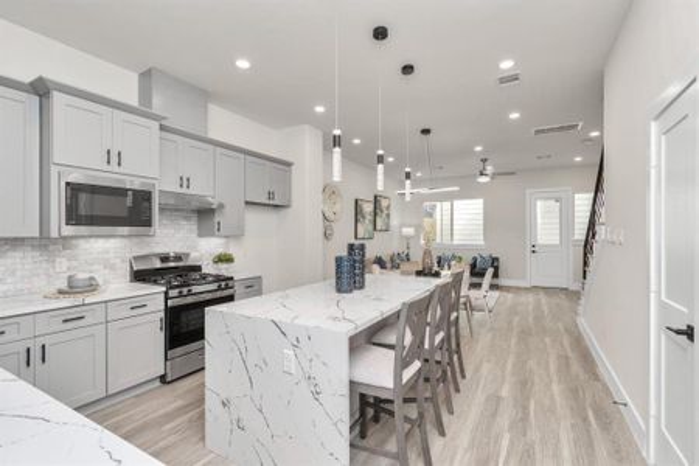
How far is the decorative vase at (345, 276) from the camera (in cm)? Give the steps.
Edges: (344, 255), (344, 293)
Actual size: about 29.2 cm
Apparent size = 293 - 255 = 38 px
Focal length: about 340 px
Depth = focal length * actual size / apparent size = 340 * 29.2 / 38 = 261.3 cm
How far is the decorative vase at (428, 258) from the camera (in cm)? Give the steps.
Edges: (428, 246), (428, 274)
Actual size: about 40.3 cm
Apparent size = 274 - 246 = 28 px
Depth = focal length * actual size / apparent size = 340 * 40.3 / 28 = 489.4 cm
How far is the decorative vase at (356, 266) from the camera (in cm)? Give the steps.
Edges: (356, 242), (356, 290)
Actual size: about 38.0 cm
Apparent size = 290 - 242 = 48 px
Depth = focal length * actual size / apparent size = 340 * 38.0 / 48 = 269.2 cm
